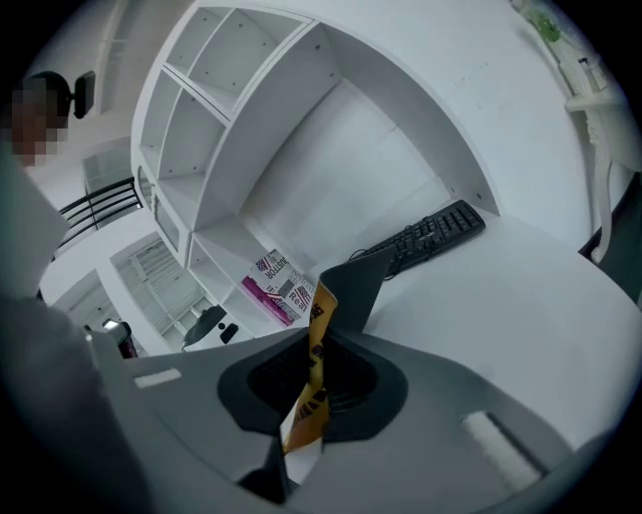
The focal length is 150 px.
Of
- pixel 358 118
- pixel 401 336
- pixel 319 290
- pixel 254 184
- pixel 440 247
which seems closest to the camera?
pixel 319 290

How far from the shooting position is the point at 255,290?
0.51 metres

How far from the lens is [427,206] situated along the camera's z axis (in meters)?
0.41

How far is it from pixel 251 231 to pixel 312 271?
1.276 feet

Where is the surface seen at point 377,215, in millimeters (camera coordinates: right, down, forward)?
(201, -141, 508)

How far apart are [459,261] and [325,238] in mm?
479

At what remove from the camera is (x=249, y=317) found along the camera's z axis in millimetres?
701

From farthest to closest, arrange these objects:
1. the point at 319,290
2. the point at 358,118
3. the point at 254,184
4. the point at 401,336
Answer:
the point at 254,184
the point at 358,118
the point at 401,336
the point at 319,290

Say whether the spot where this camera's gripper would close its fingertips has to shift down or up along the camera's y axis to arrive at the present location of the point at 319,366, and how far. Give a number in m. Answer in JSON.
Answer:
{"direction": "down", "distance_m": 0.027}

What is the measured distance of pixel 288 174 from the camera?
53.7 centimetres

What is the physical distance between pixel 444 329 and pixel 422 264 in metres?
0.16

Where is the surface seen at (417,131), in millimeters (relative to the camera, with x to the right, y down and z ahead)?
(241, -309, 275)

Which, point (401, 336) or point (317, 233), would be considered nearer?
point (401, 336)

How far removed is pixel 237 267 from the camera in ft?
1.73

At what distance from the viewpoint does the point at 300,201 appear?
22.89 inches

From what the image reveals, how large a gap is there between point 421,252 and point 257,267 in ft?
1.62

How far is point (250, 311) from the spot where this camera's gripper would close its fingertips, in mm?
747

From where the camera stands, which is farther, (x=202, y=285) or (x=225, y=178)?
(x=202, y=285)

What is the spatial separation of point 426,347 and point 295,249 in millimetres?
631

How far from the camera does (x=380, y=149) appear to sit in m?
0.40

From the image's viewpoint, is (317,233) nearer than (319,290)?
No

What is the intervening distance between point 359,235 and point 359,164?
0.25 metres

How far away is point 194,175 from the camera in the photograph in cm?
55.7

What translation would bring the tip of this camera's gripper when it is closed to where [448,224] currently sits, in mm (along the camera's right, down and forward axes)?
(283, -119, 160)

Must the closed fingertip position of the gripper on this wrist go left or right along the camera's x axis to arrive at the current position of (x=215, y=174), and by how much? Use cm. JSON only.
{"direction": "left", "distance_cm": 28.6}

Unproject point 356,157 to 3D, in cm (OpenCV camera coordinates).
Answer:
(11.6, -32.0, 43.7)

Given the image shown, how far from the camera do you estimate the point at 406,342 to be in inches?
7.22
